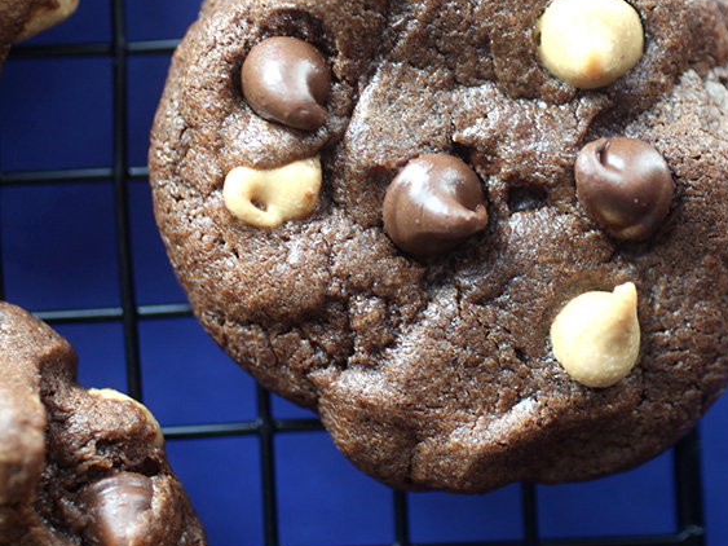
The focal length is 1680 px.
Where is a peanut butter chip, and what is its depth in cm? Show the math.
Pixel: (590, 38)
Endpoints: (538, 42), (643, 32)
Apparent size = √((643 − 538)² + (42 − 32)²) = 105 px
Actual size ≈ 1.1 cm
Distance from the camera = focal length × actual size ÷ apparent size = 1680 × 1.1 ÷ 105 = 17.6 cm
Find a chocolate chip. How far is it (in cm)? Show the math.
Pixel: (623, 186)
Endpoints: (595, 142), (653, 232)
Apparent size = √((653 − 595)² + (232 − 142)²) = 107 px
Actual size ≈ 1.1 cm
Distance from the camera = focal length × actual size ÷ apparent size = 1680 × 1.1 ÷ 107 = 17.3 cm
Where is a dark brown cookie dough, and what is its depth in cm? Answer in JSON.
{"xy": [476, 96], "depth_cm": 17.9}
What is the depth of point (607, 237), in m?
0.177
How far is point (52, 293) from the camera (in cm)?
21.9
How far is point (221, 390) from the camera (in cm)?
22.3
